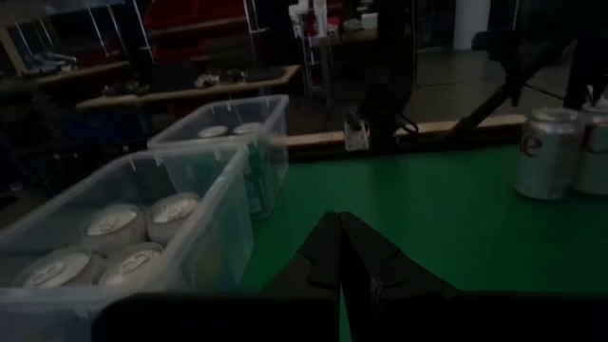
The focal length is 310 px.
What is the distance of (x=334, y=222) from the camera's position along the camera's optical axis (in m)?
0.095

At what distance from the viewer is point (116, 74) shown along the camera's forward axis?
10.311ft

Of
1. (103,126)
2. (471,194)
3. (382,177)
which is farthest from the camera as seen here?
(103,126)

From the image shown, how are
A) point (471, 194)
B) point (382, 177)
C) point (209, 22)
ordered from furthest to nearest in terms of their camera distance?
point (209, 22)
point (382, 177)
point (471, 194)

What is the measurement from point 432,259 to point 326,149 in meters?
0.387

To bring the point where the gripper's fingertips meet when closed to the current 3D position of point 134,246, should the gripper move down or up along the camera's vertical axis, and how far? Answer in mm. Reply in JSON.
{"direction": "down", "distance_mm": 44}

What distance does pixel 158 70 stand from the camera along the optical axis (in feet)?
8.516

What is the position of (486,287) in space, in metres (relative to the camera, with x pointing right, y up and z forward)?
(0.193, -0.121, 0.325)

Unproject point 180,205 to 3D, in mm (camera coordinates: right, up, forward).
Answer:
(-134, -33, 325)

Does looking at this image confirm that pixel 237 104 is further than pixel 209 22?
No

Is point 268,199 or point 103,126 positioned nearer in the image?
point 268,199

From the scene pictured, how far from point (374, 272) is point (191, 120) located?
573 millimetres

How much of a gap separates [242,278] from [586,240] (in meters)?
0.418

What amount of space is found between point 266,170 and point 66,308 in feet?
1.085

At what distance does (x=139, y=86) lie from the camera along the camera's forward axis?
8.705ft

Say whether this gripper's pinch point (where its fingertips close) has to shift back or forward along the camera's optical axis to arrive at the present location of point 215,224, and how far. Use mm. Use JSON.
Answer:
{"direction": "forward", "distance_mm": 200}

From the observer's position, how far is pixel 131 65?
3.262 m

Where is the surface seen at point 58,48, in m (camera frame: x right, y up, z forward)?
(-2.981, 1.506, 3.662)

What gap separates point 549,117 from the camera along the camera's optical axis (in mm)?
405

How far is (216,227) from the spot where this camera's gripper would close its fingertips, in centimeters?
22.9

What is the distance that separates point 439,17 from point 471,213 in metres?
5.361

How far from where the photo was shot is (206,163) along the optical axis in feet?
1.393

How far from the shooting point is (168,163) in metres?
0.430

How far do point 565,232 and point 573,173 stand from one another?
0.100 metres

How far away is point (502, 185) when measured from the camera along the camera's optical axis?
49.3cm

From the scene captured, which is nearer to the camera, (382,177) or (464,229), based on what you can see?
(464,229)

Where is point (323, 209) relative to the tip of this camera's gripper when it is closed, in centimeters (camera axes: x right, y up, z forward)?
(1.8, -3.9, 39.7)
